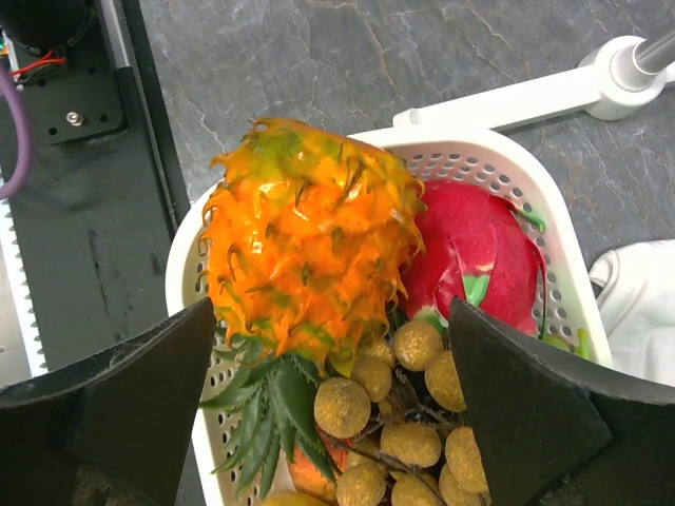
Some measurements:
What depth would a depth sensor at the camera report for the spot at (269, 84)?
about 33.3 centimeters
What depth would a depth sensor at the camera report for the white basket @ (475, 158)?
about 25.4 centimeters
What depth would a depth sensor at the camera report for the spot at (519, 18)?
about 34.1 centimeters
What depth would a depth sensor at the camera report for the spot at (341, 310)?
about 16.4 centimeters
What depth would a depth sensor at the camera report for the spot at (546, 367)?
about 8.5 centimeters
What depth would a depth sensor at the camera report for the spot at (357, 233)?
about 15.6 centimeters
